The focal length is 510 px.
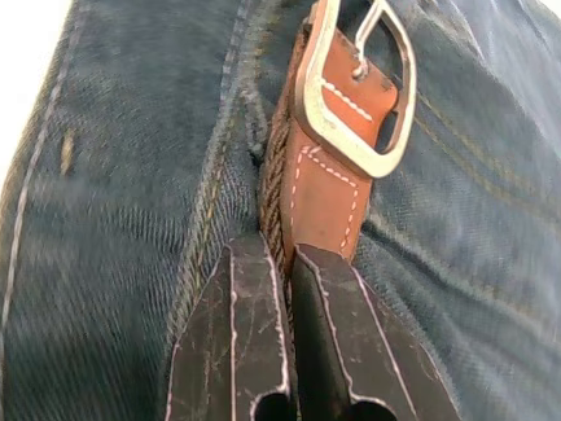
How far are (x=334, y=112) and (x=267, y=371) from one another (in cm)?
7.5

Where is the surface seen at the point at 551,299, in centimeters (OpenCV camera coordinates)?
(8.8, 2.9, 17.2)

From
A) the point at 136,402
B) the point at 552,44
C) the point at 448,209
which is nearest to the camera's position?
the point at 136,402

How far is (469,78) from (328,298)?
0.459 ft

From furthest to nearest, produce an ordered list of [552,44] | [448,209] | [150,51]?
[552,44], [448,209], [150,51]

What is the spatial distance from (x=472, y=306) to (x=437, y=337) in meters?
0.02

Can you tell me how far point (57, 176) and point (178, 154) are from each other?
2.5cm

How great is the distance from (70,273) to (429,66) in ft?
0.43

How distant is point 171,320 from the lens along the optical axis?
9.3cm

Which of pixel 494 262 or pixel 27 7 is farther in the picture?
pixel 494 262

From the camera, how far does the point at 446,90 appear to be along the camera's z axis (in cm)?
17.2

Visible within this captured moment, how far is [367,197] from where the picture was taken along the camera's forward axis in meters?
0.12

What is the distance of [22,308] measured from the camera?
0.274ft

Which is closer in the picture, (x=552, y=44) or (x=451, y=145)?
(x=451, y=145)

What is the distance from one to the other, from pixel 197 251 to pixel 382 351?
0.151 feet

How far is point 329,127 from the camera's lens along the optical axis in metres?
0.12

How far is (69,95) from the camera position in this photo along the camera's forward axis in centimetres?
10.6

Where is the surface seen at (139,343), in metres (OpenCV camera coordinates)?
(-0.025, 0.023, 0.088)

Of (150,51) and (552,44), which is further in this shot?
(552,44)

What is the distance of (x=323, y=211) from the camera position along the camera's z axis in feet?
0.37

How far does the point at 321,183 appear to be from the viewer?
11.3cm

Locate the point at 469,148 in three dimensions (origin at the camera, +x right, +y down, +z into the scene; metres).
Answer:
(0.062, -0.020, 0.171)

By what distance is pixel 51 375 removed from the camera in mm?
80
